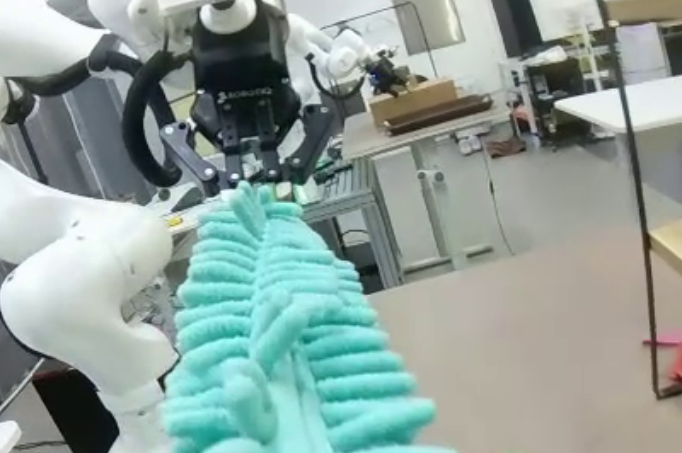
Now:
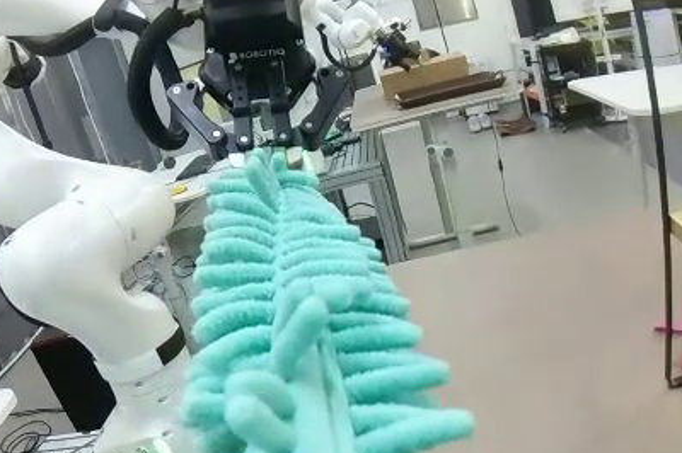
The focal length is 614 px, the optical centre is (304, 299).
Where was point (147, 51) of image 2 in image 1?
[140, 93]
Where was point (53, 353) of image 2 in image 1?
[55, 385]
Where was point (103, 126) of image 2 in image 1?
[97, 161]
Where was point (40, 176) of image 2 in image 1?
[40, 213]
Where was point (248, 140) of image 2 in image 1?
[238, 177]
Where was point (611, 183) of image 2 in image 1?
[602, 199]
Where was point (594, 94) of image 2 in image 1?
[579, 113]
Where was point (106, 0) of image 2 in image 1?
[99, 42]
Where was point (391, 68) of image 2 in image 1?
[380, 95]
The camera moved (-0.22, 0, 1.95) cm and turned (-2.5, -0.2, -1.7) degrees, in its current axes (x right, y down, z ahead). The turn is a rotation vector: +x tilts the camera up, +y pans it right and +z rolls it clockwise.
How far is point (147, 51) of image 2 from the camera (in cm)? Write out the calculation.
Same point in image 1: (140, 93)
Lens distortion: too large to triangulate
Depth: about 43.7 cm
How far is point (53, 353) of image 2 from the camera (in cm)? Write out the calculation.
Same point in image 1: (55, 385)
Lens distortion: too large to triangulate
Depth: about 215.0 cm
